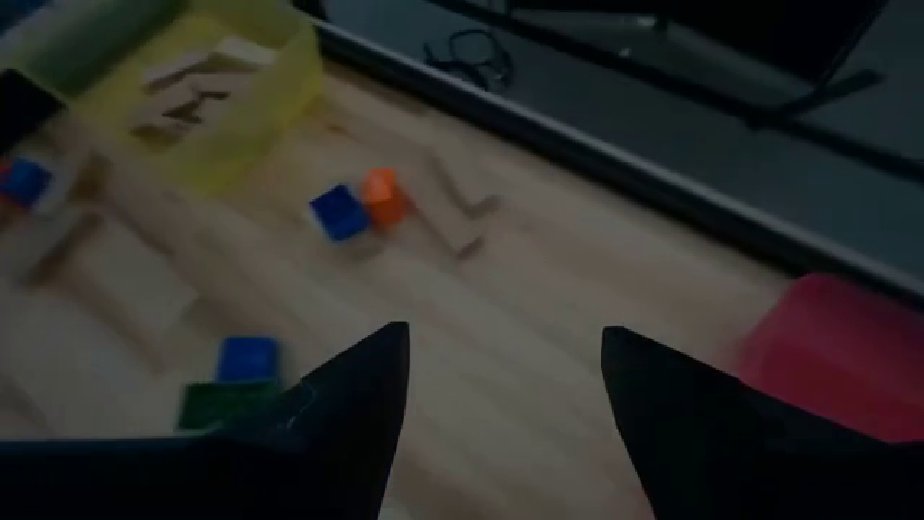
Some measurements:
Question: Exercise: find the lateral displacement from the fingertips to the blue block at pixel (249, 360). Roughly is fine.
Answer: Left by 16 cm

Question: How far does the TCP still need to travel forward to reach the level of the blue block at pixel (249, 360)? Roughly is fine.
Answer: 18 cm

